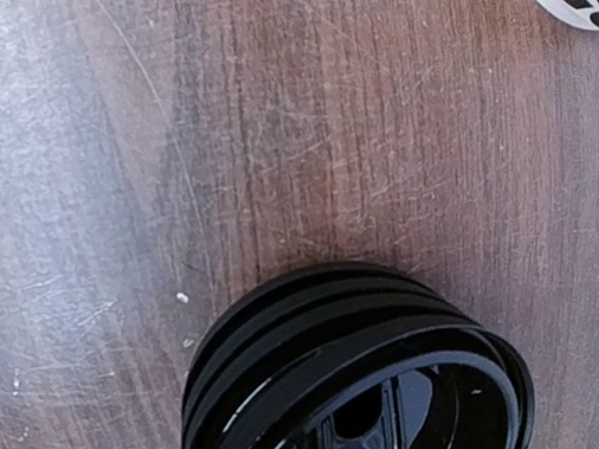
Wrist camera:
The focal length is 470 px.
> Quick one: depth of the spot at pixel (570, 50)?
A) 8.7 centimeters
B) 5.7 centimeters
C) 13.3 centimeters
C)
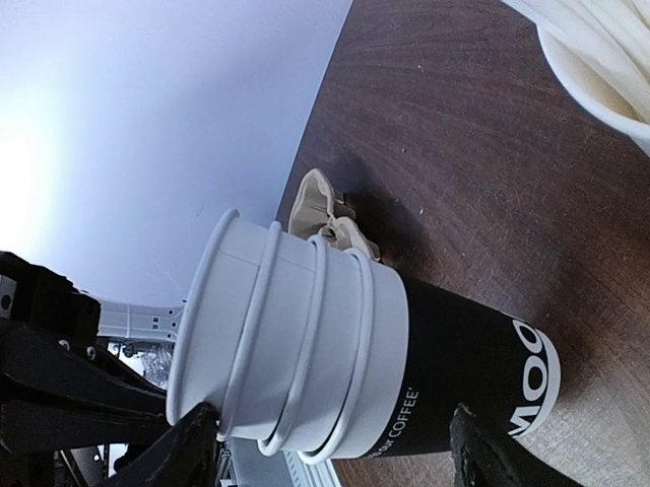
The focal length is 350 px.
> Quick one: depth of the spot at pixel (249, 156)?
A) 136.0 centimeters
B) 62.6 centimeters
B)
